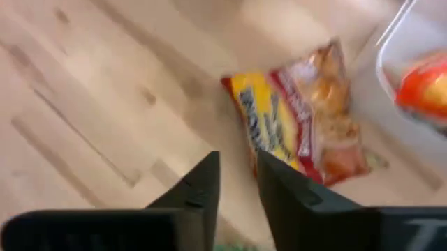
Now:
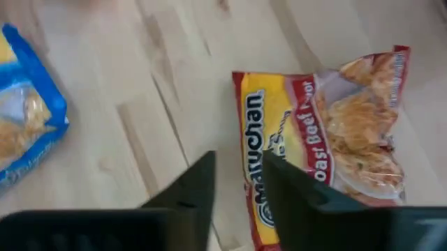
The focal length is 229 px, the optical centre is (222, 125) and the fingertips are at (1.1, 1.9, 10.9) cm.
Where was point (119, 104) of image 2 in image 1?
[13, 118]
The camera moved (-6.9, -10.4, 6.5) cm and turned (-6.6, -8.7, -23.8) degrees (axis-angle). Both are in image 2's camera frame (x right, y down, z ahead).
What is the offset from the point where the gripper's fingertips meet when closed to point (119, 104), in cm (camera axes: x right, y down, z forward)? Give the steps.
In image 1: (13, 118)
Lens distortion: small
With the camera's turn undone = (13, 118) rotated by (6.6, 8.7, 23.8) degrees = (87, 24)
Shift in y = 24 − 104 = -80 px
Pixels from centre = 24 − 125 = -101 px
Depth = (focal length × move down − pixels from centre × move ahead) / shift = (229 × (-10.4) − (-101) × 6.5) / (-80) = (-2381.6 − (-656.5)) / (-80) = -1725.1 / (-80) = 21.6 cm
Right of the camera = (x − centre x) × depth / focal length = (119 − 222) × 21.6 / 229 = -9.7 cm
Down from the camera = (y − centre y) × depth / focal length = (104 − 125) × 21.6 / 229 = -2.0 cm
Offset = (right, down, depth) − fingertips = (-9.7, -2.0, 21.6) − (1.1, 1.9, 10.9) = (-10.8, -3.9, 10.7) cm
Would closing now pinch that exact spot? no
